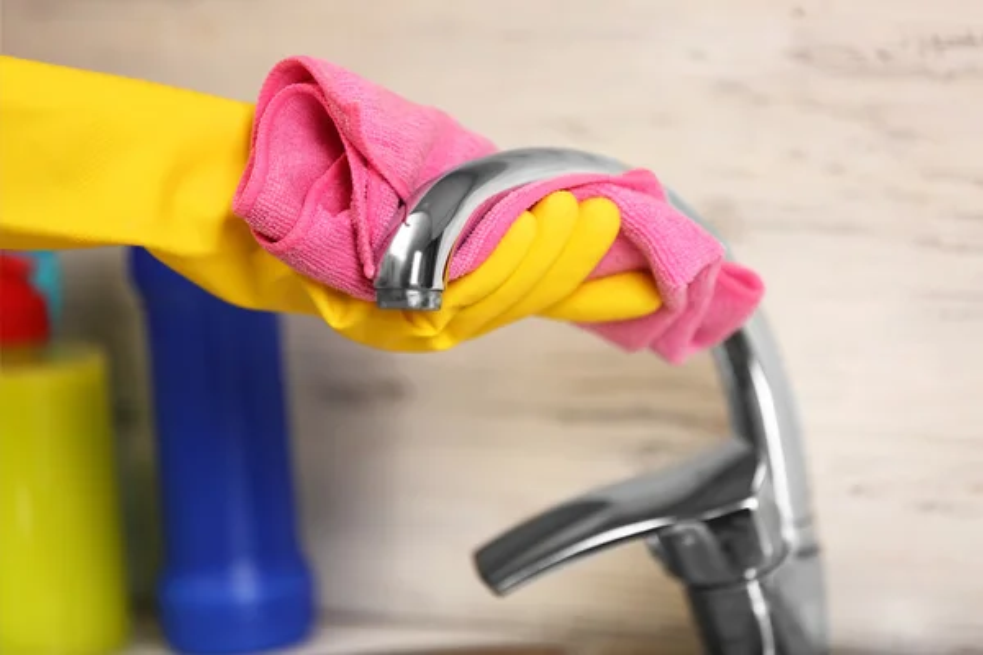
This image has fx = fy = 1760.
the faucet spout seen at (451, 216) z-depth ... 61 centimetres
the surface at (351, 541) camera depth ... 102 centimetres
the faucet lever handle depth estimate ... 77 centimetres
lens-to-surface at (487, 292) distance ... 65 centimetres
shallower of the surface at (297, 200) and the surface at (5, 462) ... The surface at (297, 200)
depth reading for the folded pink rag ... 65 centimetres
